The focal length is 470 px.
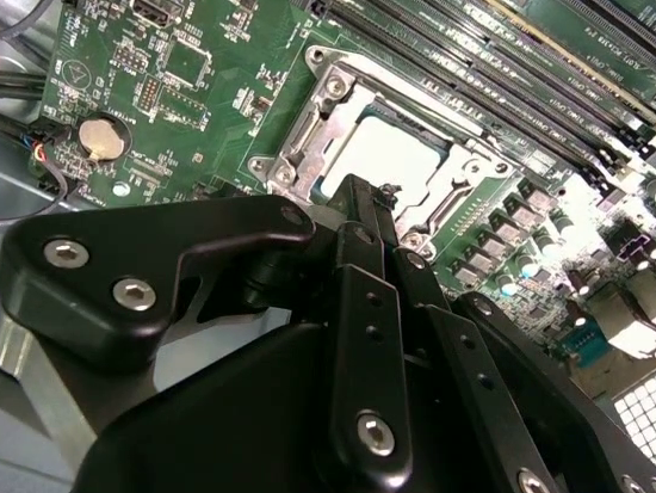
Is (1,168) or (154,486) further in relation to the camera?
(1,168)

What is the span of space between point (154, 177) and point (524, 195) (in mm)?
172

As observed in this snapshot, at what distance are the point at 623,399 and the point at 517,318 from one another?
0.203ft

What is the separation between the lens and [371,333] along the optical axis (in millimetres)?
84

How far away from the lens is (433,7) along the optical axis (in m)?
0.17

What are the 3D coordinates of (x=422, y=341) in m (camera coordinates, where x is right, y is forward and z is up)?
(0.019, 0.098, -0.020)

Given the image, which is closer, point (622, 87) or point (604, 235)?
point (622, 87)

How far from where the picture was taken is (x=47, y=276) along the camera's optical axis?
0.07m

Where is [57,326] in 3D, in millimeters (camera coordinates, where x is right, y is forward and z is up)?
(-38, 67, -11)

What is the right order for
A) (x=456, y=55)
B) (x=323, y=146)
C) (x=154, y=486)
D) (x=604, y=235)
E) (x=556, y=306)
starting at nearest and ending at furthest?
(x=154, y=486) → (x=456, y=55) → (x=323, y=146) → (x=604, y=235) → (x=556, y=306)

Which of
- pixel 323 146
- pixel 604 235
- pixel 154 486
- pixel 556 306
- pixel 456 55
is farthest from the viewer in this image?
pixel 556 306

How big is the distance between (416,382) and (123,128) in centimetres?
17.8

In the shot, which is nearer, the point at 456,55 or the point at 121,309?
the point at 121,309

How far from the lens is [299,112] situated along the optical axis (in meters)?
0.20

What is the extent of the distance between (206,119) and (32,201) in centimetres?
9.4

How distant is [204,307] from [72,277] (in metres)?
0.04

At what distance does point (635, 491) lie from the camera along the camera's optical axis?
79 mm

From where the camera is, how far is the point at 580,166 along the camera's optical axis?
0.664ft

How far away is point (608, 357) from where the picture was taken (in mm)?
252

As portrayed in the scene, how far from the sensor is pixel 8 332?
70 millimetres

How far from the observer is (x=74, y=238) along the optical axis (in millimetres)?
74

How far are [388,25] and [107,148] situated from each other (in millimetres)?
132

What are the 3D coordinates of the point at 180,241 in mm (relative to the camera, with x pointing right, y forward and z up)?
(-27, 85, 1)
